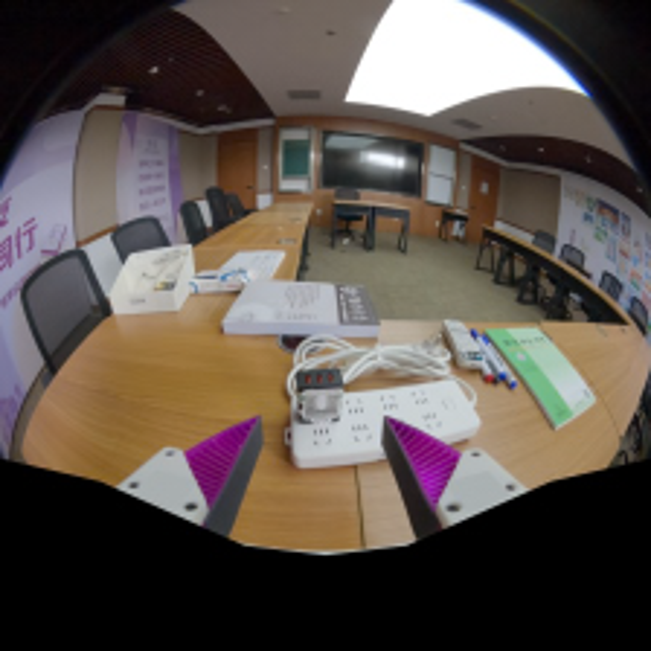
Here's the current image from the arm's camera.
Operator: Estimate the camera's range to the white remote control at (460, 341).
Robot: 15.9 inches.
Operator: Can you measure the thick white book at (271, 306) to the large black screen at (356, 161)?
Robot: 213.3 inches.
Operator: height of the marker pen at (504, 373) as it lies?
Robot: 0.6 inches.
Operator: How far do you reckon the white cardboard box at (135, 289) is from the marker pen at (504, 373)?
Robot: 32.3 inches.
